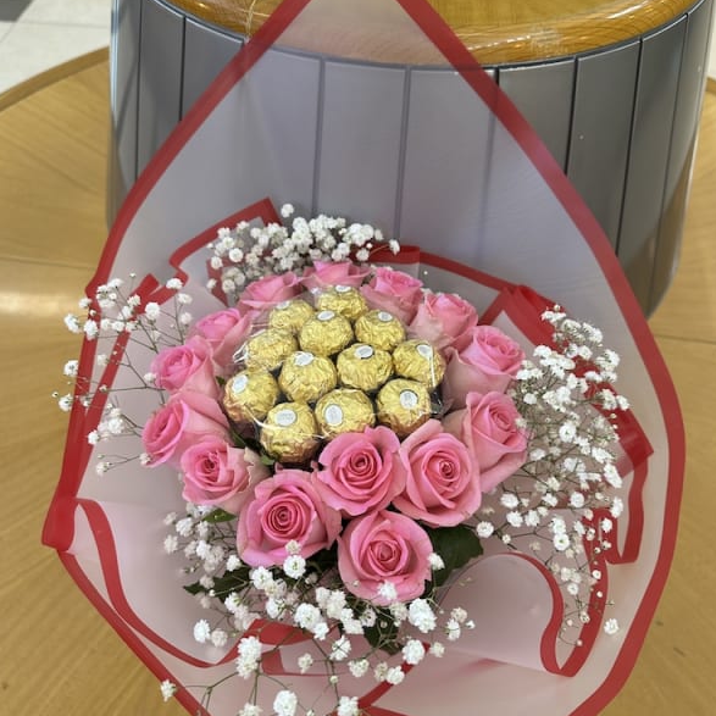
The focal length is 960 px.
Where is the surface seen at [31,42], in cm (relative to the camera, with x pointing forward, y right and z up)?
(305, -104, 100)

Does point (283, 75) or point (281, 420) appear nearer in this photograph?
point (281, 420)

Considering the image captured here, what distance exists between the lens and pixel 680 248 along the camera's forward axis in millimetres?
1217

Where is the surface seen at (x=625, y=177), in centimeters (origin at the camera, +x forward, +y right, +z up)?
(94, 26, 18)

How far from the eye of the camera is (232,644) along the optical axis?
0.67 metres

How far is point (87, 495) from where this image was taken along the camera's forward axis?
2.34 ft

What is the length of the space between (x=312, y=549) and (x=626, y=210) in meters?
0.54

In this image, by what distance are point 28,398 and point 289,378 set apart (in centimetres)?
48

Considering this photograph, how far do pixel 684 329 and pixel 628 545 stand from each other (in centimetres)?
49

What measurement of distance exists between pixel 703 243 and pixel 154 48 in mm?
751

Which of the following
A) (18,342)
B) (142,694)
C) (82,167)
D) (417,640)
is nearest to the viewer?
(417,640)

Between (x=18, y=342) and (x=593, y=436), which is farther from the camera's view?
(x=18, y=342)

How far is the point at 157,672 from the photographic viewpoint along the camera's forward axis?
654mm

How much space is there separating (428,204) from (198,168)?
0.20 m

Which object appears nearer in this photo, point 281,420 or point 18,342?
point 281,420

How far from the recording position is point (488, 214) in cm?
81

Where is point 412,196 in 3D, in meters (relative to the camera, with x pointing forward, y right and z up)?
(0.86, 0.05, 0.14)

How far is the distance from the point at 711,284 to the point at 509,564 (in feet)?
2.22

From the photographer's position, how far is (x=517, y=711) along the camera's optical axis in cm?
66

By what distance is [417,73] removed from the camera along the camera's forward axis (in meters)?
0.78

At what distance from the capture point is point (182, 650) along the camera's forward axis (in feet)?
2.16

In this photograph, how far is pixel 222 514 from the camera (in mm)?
658

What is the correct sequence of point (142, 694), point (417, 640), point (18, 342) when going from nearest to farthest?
1. point (417, 640)
2. point (142, 694)
3. point (18, 342)
